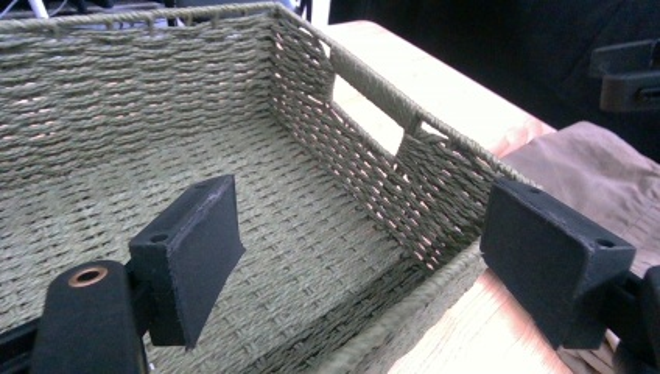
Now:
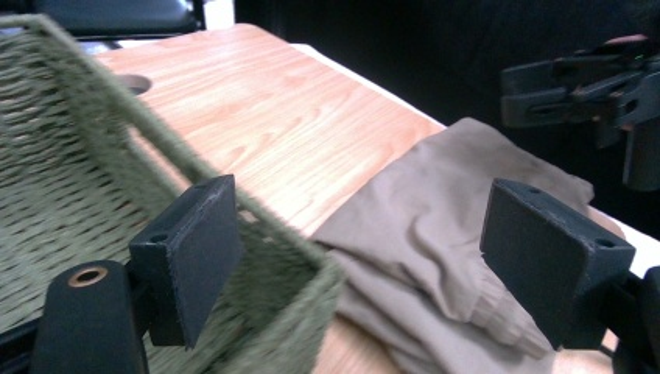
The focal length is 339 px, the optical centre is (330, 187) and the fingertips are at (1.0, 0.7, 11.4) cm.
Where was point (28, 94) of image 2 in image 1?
[253, 60]
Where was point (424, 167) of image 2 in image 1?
[544, 160]
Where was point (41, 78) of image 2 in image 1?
[262, 49]
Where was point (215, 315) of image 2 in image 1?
[379, 244]
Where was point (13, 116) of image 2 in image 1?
[239, 75]
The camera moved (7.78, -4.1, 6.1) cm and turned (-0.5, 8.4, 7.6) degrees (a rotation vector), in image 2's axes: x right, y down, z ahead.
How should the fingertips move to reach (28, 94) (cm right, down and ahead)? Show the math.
In image 1: (253, 60)
Lens distortion: small
With the camera's turn undone = (253, 60) rotated by (0.5, -8.4, -7.6) degrees = (181, 66)
Disparity in x = 181 − 28 = 153 px
Pixels from centre = 181 − 330 = -149 px
Depth = (focal length × move right − pixels from centre × move ahead) ÷ disparity = (339 × 7.78 − (-149) × 6.1) ÷ 153 = (2637.42 − (-908.9)) ÷ 153 = 3546.32 ÷ 153 = 23.2 cm
Right of the camera = (x − centre x) × depth ÷ focal length = (28 − 330) × 23.2 ÷ 339 = -20.7 cm
Down from the camera = (y − centre y) × depth ÷ focal length = (94 − 187) × 23.2 ÷ 339 = -6.4 cm
From the fingertips = (right, down, depth) − fingertips = (-20.7, -6.4, 23.2) − (1.0, 0.7, 11.4) = (-21.7, -7.1, 11.8) cm
Would closing now pinch that exact spot? no
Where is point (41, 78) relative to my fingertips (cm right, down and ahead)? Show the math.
In image 1: (262, 49)
Lens distortion: small
With the camera's turn undone = (262, 49) rotated by (0.5, -8.4, -7.6) degrees = (189, 53)
Disparity in x = 189 − 41 = 148 px
Pixels from centre = 189 − 330 = -141 px
Depth = (focal length × move right − pixels from centre × move ahead) ÷ disparity = (339 × 7.78 − (-141) × 6.1) ÷ 148 = (2637.42 − (-860.1)) ÷ 148 = 3497.52 ÷ 148 = 23.6 cm
Right of the camera ≈ -20.3 cm
Down from the camera ≈ -7.7 cm
From the fingertips = (right, down, depth) − fingertips = (-20.3, -7.7, 23.6) − (1.0, 0.7, 11.4) = (-21.3, -8.4, 12.2) cm
Would closing now pinch that exact spot? no
